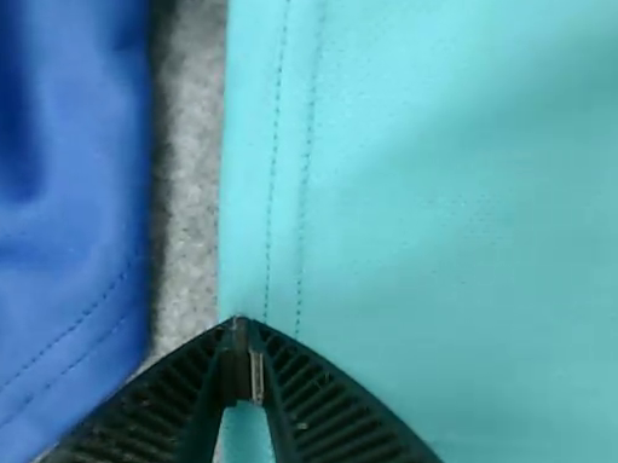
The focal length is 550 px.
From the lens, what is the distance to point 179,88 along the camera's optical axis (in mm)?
113

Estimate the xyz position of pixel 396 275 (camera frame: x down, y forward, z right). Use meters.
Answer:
(0.009, 0.117, 0.018)

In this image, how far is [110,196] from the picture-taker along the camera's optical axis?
105 millimetres

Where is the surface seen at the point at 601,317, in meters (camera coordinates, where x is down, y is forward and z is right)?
(0.018, 0.121, 0.061)

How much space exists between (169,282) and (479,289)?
66 mm

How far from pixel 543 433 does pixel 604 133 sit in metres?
0.064

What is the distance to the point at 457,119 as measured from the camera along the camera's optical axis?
11.3 centimetres

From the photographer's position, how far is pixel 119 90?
0.102 meters

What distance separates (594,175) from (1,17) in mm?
116

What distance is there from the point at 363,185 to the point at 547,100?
0.040 m

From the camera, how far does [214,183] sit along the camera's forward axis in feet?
0.380

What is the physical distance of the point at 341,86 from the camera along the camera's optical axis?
11.1 cm

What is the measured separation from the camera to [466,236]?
0.117 m

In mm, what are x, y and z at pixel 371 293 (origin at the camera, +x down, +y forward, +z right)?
(13, 117, 13)

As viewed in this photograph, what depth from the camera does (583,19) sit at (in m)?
0.110

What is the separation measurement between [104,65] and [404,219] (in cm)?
6.6

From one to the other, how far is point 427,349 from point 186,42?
0.268ft

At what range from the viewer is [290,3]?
108mm
